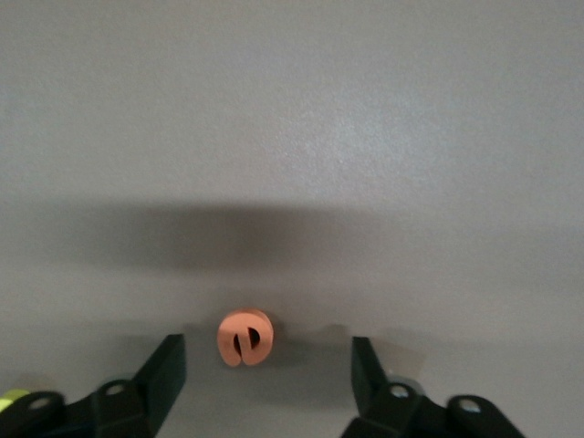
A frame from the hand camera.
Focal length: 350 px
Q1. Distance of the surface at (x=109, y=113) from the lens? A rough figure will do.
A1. roughly 16 cm

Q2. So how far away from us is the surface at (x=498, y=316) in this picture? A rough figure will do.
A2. roughly 17 cm

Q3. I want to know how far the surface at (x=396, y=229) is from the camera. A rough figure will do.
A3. roughly 17 cm

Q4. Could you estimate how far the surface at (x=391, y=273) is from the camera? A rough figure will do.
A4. roughly 17 cm

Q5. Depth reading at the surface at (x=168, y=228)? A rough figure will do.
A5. roughly 17 cm

